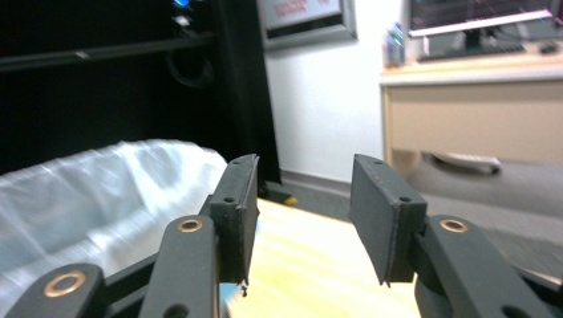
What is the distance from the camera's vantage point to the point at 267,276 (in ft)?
1.59

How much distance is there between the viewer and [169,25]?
1400 millimetres

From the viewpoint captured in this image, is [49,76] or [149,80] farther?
[149,80]

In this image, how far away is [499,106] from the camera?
117.2 centimetres

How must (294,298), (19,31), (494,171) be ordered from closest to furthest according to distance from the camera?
(294,298), (19,31), (494,171)

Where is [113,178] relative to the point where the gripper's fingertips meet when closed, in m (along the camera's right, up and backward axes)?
(-0.195, -0.015, -0.208)

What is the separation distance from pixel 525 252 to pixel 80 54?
6.449 ft

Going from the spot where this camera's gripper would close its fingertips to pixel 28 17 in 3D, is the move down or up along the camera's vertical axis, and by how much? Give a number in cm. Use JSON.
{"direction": "up", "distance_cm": 50.4}

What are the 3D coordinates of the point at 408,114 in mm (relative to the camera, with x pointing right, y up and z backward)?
(632, 219, -1427)

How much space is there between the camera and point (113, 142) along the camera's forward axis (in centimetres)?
130.2

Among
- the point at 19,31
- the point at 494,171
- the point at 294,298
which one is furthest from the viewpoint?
the point at 494,171

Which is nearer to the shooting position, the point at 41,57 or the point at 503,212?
the point at 41,57

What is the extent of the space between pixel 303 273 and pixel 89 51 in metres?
1.23

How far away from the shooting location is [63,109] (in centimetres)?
113.5

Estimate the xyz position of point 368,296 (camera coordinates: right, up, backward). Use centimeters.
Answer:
(12.6, -19.8, -41.3)

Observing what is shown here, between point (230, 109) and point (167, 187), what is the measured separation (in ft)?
4.67

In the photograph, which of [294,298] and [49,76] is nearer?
[294,298]

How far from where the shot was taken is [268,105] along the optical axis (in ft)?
5.27

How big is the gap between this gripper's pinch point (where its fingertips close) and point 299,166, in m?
1.93

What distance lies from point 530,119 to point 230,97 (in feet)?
4.54

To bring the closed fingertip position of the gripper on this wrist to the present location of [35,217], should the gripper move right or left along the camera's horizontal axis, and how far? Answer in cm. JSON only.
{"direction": "left", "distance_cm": 26.0}

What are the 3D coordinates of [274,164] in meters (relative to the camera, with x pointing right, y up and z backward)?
(-0.041, -0.039, -1.786)

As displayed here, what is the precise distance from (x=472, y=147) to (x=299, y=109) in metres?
0.95

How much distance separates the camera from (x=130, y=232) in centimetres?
14.7

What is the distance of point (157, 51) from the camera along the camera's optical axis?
1.36m

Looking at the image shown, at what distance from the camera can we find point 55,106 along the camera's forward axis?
1.11 meters

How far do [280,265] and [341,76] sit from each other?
126.6 centimetres
